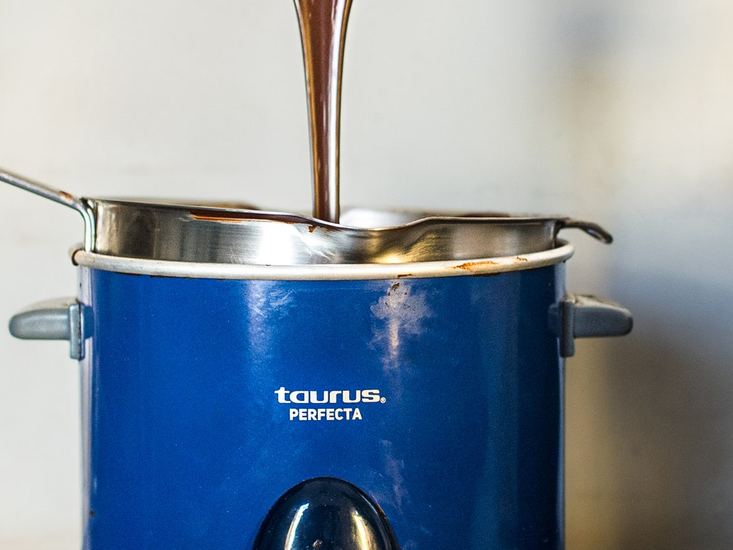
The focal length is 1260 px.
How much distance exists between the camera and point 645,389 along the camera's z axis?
1.30 m

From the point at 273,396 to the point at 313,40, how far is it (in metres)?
0.29

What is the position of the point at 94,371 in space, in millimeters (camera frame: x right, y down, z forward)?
(-172, 60, 794)

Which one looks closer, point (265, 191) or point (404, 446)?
point (404, 446)

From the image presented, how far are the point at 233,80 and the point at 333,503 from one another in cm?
60

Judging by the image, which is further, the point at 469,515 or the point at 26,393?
the point at 26,393

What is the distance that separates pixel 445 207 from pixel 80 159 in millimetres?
362

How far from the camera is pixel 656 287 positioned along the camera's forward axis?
1.29 meters

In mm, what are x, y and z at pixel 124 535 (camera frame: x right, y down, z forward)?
(-148, 158, 774)

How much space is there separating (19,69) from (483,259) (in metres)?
0.64

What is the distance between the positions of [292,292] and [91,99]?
0.58 m

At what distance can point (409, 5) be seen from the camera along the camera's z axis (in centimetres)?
124

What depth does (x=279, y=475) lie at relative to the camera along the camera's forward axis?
0.74 metres

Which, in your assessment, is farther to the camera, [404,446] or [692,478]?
[692,478]

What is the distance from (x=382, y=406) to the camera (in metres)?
0.74

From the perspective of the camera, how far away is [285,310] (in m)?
0.73

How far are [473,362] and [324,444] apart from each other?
0.34ft

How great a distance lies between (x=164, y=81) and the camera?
1.23 metres

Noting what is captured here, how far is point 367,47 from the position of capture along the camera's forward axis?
1.24m

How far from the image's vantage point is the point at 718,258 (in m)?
1.29

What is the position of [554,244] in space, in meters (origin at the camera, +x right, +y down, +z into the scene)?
(0.12, -0.02, 0.83)
